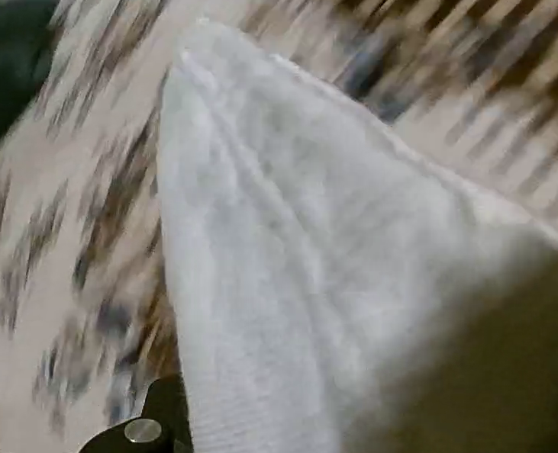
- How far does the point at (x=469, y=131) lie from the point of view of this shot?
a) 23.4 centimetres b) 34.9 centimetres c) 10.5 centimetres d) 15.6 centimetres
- b)
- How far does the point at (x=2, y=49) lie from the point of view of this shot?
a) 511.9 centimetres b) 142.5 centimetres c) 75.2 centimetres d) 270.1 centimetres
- b)
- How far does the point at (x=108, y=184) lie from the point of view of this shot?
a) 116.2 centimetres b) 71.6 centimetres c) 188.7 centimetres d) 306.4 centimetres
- b)
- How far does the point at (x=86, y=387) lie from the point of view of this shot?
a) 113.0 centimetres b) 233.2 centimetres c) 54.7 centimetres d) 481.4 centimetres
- c)
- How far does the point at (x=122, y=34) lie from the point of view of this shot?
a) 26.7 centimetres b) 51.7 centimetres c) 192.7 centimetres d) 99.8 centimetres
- d)
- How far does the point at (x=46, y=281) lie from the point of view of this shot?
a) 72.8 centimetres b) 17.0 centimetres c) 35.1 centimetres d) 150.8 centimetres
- a)
